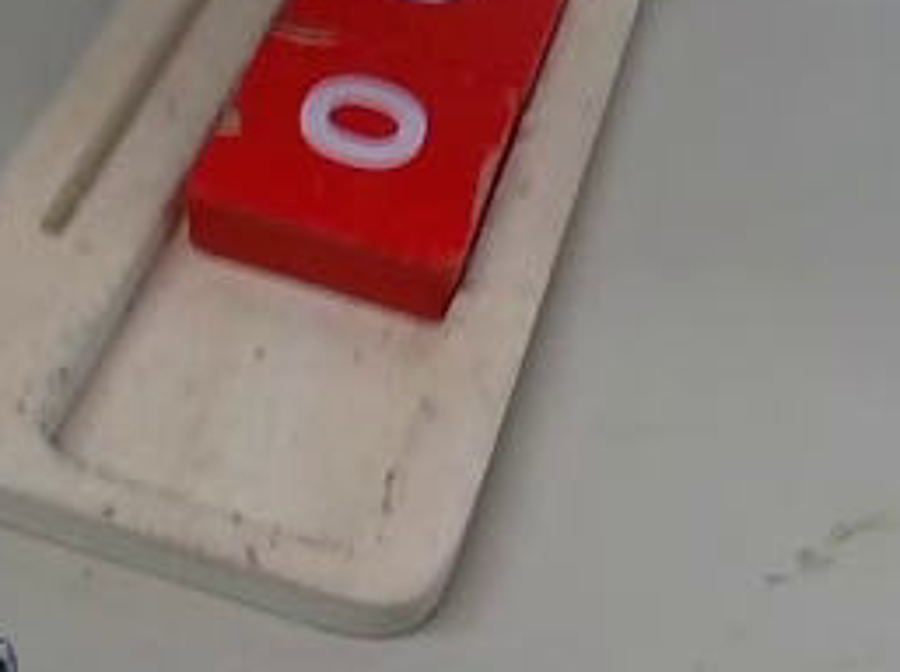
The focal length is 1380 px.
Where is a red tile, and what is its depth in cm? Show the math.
Pixel: (348, 169)
Endpoints: (227, 115), (484, 208)
Size in pixels = √((484 − 227)² + (208 − 115)²) = 273 px
Physical size ≈ 3.2 cm
Depth = focal length × physical size ÷ size in pixels = 1380 × 3.2 ÷ 273 = 16.2 cm
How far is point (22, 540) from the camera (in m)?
0.141
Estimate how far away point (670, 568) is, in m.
0.146
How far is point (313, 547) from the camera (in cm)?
13.7
